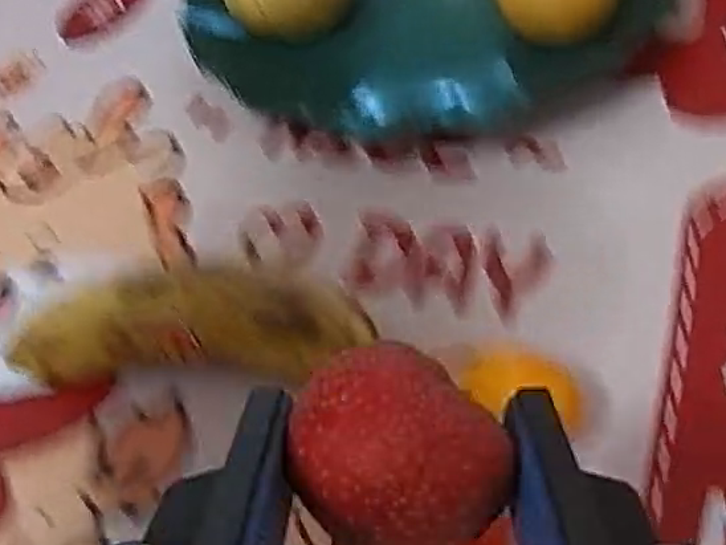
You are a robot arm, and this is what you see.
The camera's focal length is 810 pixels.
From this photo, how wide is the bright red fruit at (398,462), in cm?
Approx. 3.0 cm.
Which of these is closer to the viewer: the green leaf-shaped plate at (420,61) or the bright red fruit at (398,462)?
The bright red fruit.
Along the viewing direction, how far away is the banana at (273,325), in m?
Approx. 0.250 m.
